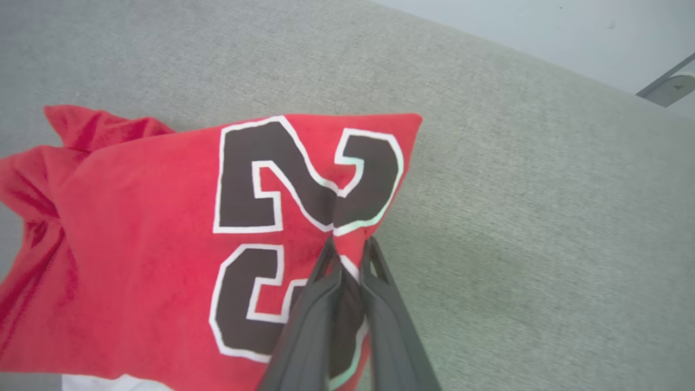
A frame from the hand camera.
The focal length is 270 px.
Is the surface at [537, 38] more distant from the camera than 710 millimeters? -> nope
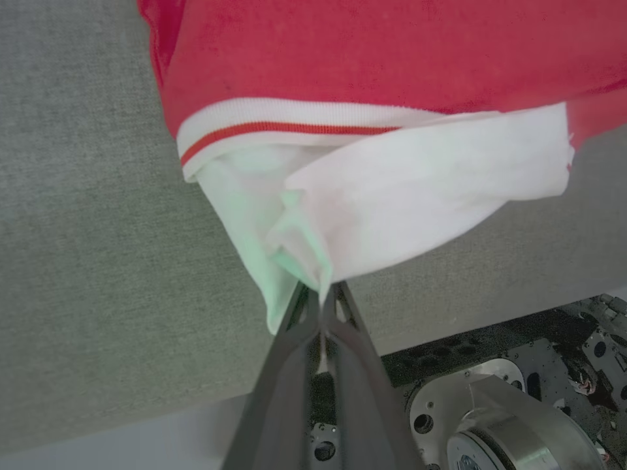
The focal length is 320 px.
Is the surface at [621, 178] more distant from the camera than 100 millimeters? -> yep
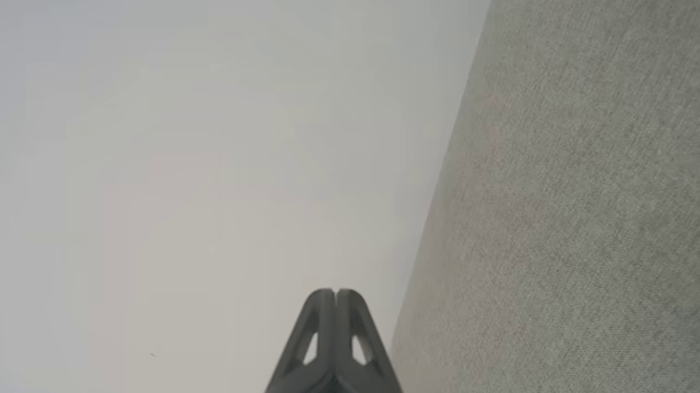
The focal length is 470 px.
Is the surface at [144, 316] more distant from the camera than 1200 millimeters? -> nope
